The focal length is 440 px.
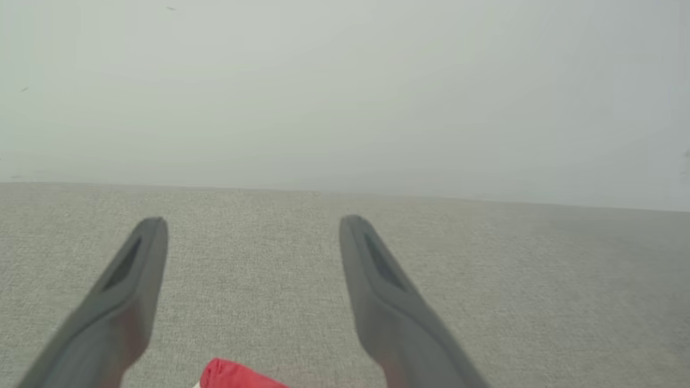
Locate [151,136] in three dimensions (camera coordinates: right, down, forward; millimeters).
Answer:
(-289, -89, 621)

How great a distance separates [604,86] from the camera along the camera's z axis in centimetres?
72.2

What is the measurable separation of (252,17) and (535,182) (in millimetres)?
530

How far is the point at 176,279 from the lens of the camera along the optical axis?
0.314 m

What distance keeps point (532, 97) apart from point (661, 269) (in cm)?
34.0

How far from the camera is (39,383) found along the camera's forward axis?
0.185ft

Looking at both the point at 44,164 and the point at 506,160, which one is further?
the point at 506,160

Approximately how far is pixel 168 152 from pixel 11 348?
43.8cm

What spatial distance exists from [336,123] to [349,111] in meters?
0.027

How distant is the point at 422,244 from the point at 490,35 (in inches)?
14.82

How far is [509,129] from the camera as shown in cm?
72.7

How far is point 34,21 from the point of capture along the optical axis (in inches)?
20.30

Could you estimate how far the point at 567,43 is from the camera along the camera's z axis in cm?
67.6

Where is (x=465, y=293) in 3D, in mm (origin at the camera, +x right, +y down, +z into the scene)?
(92, 77, 358)

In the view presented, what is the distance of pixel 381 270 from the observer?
0.090m

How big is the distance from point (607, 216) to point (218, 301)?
459 mm

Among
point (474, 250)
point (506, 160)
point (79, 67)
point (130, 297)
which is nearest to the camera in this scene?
point (130, 297)

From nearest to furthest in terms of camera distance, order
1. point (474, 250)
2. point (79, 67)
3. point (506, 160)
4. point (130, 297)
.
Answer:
1. point (130, 297)
2. point (474, 250)
3. point (79, 67)
4. point (506, 160)

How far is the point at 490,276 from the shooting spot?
0.387 metres

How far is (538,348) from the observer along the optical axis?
1.049ft

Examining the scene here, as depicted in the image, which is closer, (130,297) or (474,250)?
(130,297)

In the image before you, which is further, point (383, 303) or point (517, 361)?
point (517, 361)

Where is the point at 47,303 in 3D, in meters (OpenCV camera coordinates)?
(-0.205, 0.076, 0.271)
